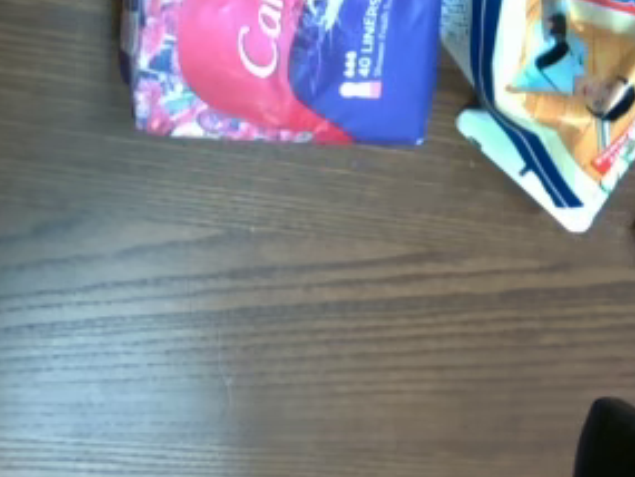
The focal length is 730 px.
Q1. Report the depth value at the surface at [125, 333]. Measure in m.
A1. 0.346 meters.

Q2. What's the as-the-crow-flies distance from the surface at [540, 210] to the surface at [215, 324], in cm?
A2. 17.3 centimeters.

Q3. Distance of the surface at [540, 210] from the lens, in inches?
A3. 15.3 inches.

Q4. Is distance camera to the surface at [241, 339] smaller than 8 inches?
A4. No.

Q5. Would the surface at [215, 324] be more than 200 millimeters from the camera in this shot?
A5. Yes.

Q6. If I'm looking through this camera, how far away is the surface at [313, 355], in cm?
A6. 38.2 centimeters.

